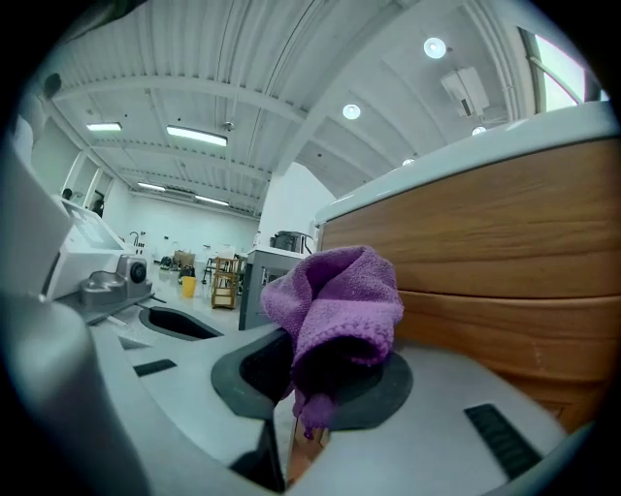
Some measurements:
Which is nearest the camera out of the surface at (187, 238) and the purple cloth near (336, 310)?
Going with the purple cloth near (336, 310).
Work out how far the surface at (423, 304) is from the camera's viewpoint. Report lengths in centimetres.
Around 7.3 centimetres.
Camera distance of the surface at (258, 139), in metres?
2.256 metres from the camera.
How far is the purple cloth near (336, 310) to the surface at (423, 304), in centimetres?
The distance is about 5.4 centimetres.
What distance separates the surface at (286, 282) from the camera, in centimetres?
Around 10.0 centimetres.
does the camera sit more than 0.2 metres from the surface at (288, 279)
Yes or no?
no
